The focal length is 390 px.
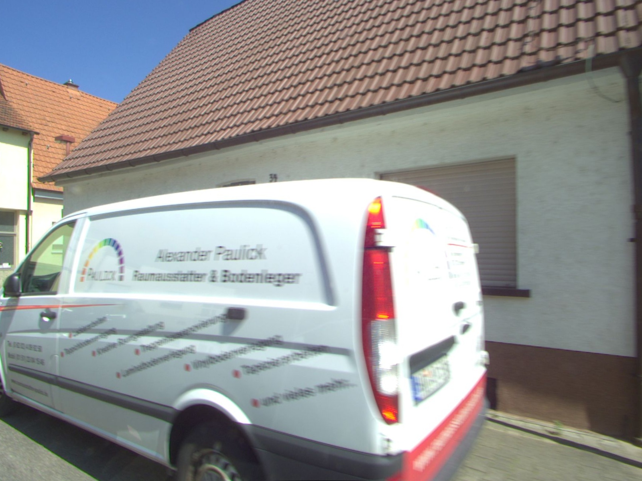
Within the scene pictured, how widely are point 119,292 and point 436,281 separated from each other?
1959mm

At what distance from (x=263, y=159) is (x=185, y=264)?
12.4 ft

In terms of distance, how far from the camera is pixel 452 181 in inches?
175

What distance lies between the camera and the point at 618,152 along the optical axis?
3.54 meters

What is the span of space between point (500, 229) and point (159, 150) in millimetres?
5589

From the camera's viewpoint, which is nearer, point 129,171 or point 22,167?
point 129,171

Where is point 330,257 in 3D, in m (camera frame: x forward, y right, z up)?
(1.63, 0.04, -0.07)

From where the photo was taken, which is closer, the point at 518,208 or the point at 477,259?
the point at 477,259

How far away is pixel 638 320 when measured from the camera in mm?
3401

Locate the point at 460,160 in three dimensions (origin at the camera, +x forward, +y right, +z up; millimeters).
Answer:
(4270, 1497, 833)

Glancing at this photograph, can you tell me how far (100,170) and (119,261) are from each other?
19.9ft

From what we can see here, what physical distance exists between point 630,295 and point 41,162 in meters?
21.1

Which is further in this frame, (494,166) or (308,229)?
(494,166)

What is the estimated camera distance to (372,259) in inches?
62.7

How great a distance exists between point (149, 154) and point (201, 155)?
1.37 meters

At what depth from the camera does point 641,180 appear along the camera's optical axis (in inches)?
132

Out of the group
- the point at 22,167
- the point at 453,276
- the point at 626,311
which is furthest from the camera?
the point at 22,167

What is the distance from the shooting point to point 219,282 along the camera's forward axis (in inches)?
80.1

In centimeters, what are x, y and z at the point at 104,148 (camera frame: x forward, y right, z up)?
(872, -478, 196)

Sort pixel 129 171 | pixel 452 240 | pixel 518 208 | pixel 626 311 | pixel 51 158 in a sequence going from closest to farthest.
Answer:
pixel 452 240, pixel 626 311, pixel 518 208, pixel 129 171, pixel 51 158

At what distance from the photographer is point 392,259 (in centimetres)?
157

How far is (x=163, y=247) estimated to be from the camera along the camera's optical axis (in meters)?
2.38

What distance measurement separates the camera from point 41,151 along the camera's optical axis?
1789 centimetres
